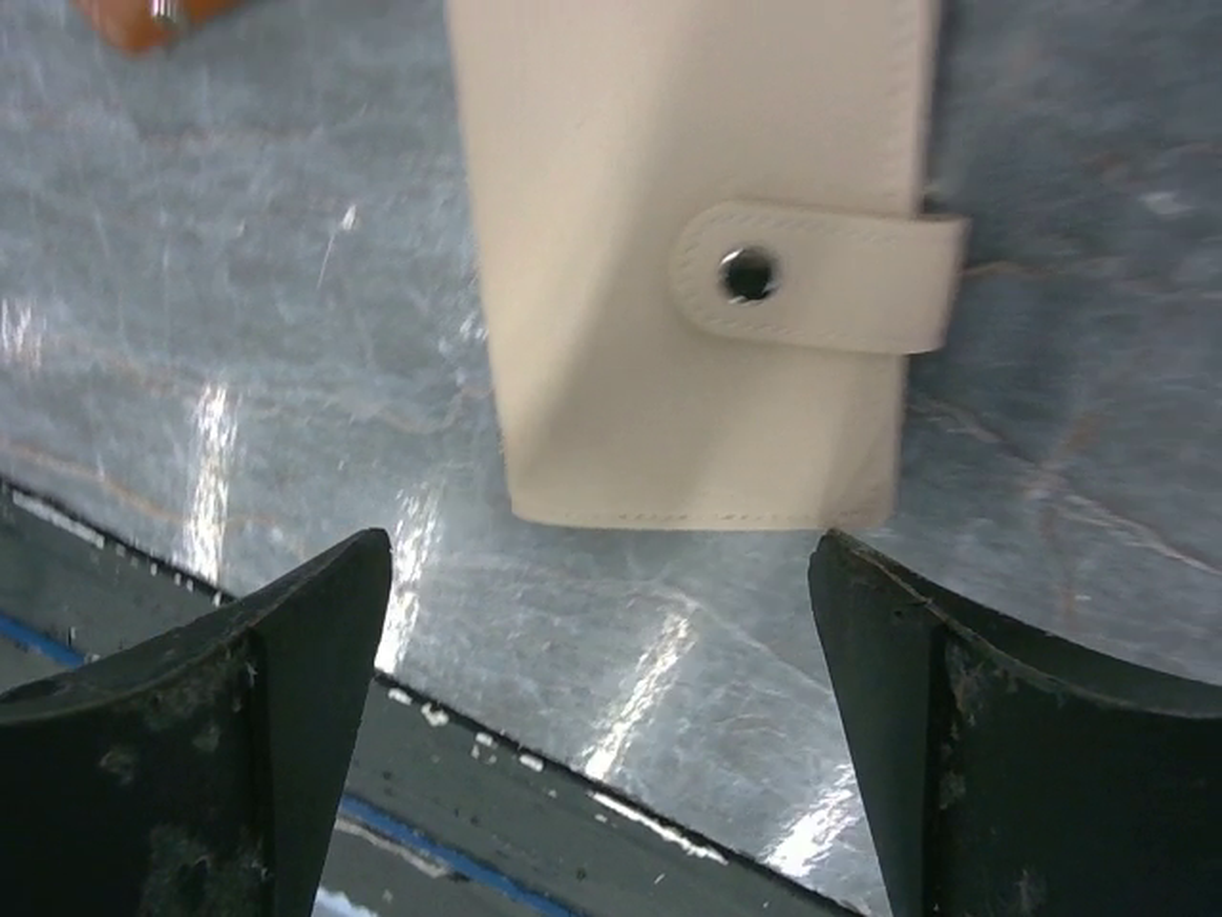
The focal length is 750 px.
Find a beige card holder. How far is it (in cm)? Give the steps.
Pixel: (715, 276)
Edges: (480, 264), (957, 264)
Size in pixels = 957 - 480 = 477 px
Physical size ≈ 8.5 cm
Distance = focal length * physical size / size in pixels = 750 * 8.5 / 477 = 13.4 cm
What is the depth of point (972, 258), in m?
0.130
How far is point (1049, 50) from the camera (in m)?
0.115
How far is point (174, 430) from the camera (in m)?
0.198
